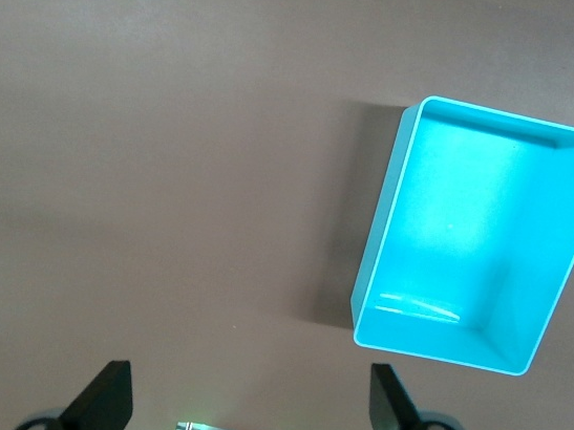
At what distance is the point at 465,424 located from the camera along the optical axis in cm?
68.0

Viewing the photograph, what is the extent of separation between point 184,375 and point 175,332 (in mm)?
80

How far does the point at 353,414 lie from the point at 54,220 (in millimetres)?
569

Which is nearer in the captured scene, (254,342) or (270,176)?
(270,176)

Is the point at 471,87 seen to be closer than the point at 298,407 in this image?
Yes

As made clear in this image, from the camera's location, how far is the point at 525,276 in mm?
566

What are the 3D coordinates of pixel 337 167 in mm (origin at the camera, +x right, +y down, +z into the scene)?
(70, -67, 574)

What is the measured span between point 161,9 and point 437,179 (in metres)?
0.435

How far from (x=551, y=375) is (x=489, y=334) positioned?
15.3 centimetres

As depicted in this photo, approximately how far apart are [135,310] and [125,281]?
0.167ft

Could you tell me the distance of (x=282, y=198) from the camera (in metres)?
0.585

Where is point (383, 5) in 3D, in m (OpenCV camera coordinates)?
(0.123, -0.268, 0.524)

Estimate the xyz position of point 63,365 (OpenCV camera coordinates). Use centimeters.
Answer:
(-36.8, 24.8, 65.3)

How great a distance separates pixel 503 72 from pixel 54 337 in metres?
0.773

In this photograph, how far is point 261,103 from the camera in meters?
0.553

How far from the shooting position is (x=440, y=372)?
0.655 metres

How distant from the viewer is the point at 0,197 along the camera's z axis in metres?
0.584

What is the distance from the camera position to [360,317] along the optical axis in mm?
527

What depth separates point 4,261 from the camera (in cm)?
60.8

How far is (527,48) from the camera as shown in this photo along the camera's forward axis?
53.7cm

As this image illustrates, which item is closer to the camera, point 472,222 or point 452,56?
point 452,56
